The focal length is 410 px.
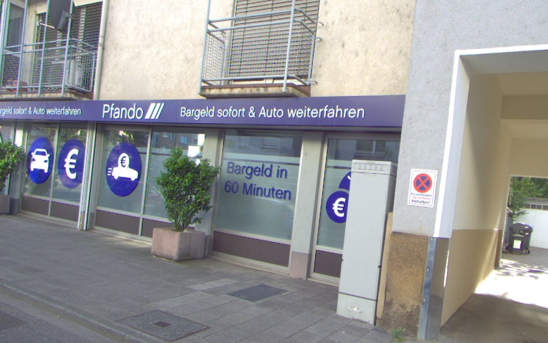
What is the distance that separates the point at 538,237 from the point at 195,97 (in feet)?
82.7

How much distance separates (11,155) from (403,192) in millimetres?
10901

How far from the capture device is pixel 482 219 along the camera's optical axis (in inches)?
300

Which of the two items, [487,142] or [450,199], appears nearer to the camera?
[450,199]

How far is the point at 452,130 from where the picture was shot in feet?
14.5

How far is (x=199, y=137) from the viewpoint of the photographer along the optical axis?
1047 cm

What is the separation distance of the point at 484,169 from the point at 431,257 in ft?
12.1

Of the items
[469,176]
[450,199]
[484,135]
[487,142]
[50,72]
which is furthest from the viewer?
[50,72]

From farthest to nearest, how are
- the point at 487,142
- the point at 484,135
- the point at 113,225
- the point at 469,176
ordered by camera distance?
1. the point at 113,225
2. the point at 487,142
3. the point at 484,135
4. the point at 469,176

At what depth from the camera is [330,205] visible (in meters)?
6.75

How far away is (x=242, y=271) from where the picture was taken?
7121 millimetres

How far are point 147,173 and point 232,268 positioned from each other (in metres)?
3.16

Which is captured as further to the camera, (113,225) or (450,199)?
(113,225)

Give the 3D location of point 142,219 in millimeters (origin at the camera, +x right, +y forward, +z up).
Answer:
(-2824, 9146, -1030)

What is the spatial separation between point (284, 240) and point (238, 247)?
1.01 m

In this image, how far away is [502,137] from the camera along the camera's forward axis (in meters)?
9.76

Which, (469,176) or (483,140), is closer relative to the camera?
(469,176)

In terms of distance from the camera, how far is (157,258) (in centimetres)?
750

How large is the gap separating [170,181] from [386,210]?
397 centimetres

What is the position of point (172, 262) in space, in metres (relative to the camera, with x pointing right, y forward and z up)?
(-1.76, 7.28, -1.53)

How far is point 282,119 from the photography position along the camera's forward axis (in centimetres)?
678

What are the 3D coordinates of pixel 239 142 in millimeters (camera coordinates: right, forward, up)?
(-737, 9131, 593)

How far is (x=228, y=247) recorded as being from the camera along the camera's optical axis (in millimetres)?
7796
